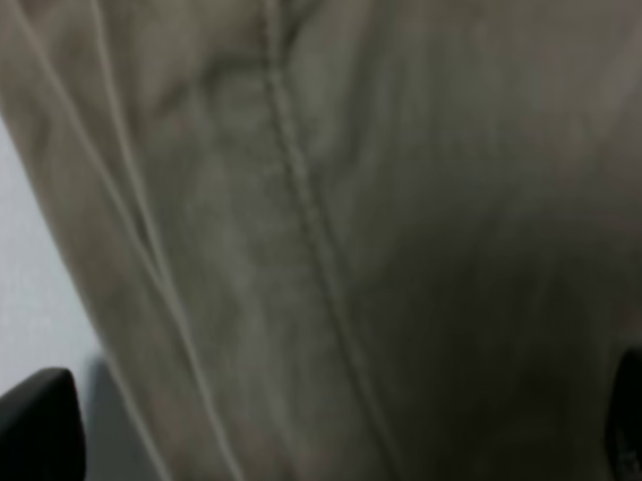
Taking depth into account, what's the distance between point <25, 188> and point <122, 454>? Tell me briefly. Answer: In the real scene, point <25, 188> and point <122, 454> are separated by 0.056 m, point to point.
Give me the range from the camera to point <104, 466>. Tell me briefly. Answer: From the lens, point <104, 466> is about 0.136 m away.
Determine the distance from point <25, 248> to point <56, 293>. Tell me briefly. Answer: The real-world distance between point <25, 248> and point <56, 293> is approximately 0.011 m.
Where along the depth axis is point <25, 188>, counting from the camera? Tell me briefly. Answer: Point <25, 188> appears at a camera distance of 0.137 m.
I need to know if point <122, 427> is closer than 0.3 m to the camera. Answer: yes
